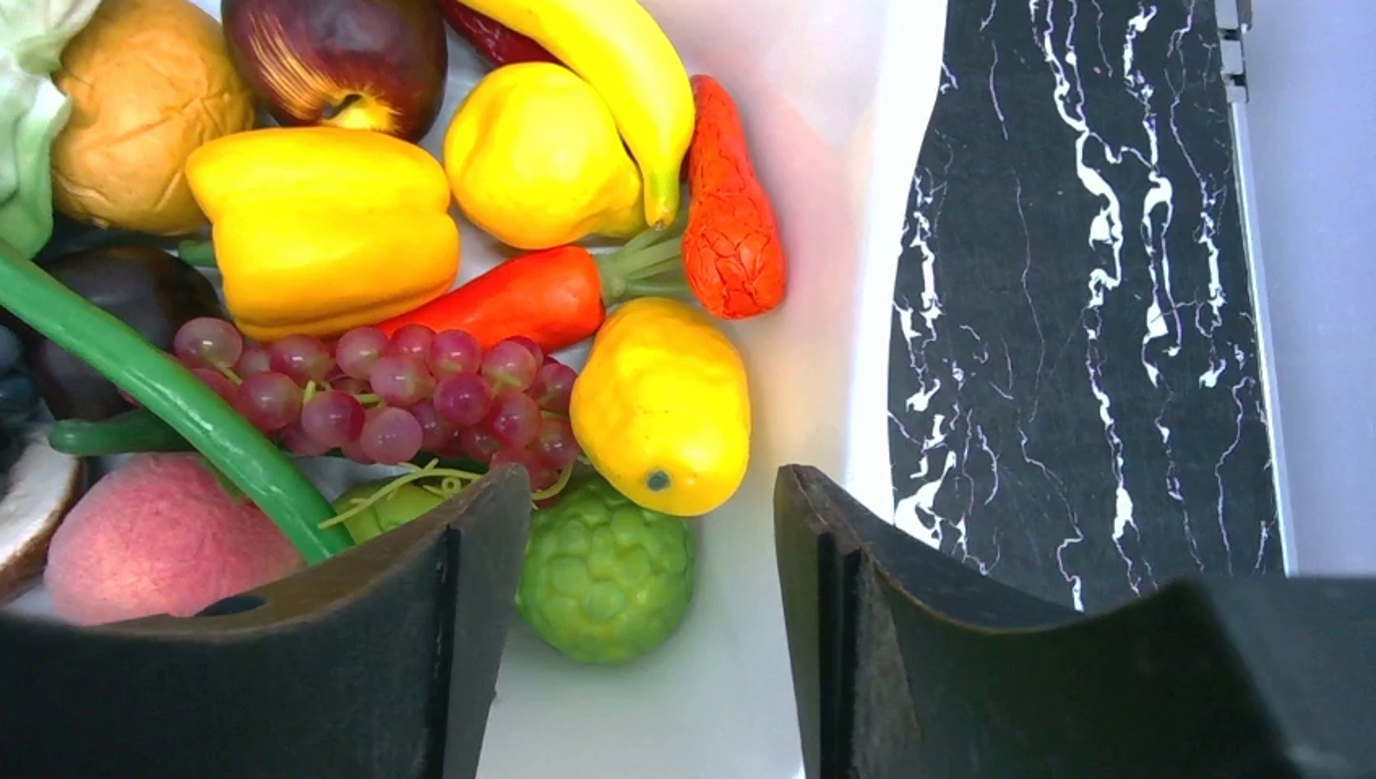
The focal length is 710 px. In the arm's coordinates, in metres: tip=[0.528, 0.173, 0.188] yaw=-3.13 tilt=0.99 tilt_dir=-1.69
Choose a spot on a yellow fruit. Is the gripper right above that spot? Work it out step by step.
Yellow fruit: pixel (661, 388)
Where the gripper would land: (611, 475)
Gap right in the picture ~ 0.015 m
Gap up in the picture ~ 0.027 m
Picture right, in the arm's axes = (cos(yaw), sin(yaw)) = (cos(-3.13), sin(-3.13)) = (-1.000, -0.012)
Picture up, in the arm's axes = (-sin(yaw), cos(yaw)) = (0.012, -1.000)
Move = gap right * picture right + gap up * picture up = 0.015 * (-1.000, -0.012) + 0.027 * (0.012, -1.000) = (-0.015, -0.027) m
Goal = tip + move = (0.528, 0.173) + (-0.015, -0.027) = (0.513, 0.146) m
Length of the move = sqrt((-0.015)**2 + (-0.027)**2) = 0.031 m
Lined up (within 0.02 m)? 0.031 >= 0.02, so no
